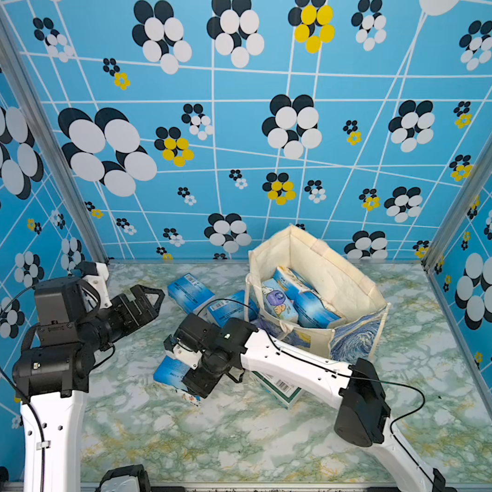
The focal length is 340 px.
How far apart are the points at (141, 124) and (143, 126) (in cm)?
0.6
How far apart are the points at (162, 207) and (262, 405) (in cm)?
68.0
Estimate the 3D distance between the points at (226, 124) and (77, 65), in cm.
36.8
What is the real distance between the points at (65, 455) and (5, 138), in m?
0.74
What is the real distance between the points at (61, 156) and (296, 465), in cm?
101.7
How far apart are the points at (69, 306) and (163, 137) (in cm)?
62.9
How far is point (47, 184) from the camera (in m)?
0.94
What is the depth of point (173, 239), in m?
1.20
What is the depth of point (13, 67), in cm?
76.4
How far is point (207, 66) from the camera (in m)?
0.81
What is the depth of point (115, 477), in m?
0.65
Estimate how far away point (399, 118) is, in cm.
88.7
